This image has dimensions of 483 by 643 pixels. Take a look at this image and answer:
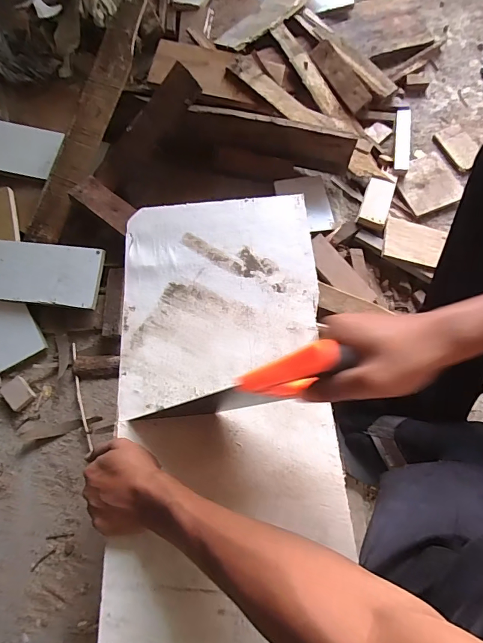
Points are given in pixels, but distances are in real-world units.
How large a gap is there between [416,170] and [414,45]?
1.194 ft

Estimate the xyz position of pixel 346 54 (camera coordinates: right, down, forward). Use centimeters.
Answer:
(24.2, -61.5, 94.1)

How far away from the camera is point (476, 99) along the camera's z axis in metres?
0.962

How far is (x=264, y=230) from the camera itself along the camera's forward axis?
0.558 m

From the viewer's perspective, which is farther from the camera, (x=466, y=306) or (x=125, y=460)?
(x=125, y=460)

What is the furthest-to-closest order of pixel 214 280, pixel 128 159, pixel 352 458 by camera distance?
1. pixel 128 159
2. pixel 352 458
3. pixel 214 280

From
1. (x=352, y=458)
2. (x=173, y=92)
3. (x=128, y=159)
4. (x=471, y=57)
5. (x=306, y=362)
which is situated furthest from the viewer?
(x=471, y=57)

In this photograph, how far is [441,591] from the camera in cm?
31.0

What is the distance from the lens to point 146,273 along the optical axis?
1.783 ft

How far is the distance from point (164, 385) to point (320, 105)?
770 millimetres

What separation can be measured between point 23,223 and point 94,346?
326 millimetres

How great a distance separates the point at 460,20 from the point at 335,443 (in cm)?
117.8

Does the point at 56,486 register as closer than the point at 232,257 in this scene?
No

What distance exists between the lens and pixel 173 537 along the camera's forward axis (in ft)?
1.176

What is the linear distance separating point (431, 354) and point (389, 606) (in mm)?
169

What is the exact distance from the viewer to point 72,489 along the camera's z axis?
0.637 meters

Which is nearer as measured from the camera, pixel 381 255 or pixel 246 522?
pixel 246 522

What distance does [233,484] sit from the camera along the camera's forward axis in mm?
429

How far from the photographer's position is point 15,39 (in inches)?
41.34

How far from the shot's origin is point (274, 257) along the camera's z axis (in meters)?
0.542

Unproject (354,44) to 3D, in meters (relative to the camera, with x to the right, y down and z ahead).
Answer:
(0.267, -0.663, 0.976)

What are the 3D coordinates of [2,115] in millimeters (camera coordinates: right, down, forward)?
(-576, -495, 927)

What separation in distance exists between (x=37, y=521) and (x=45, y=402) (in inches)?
8.05
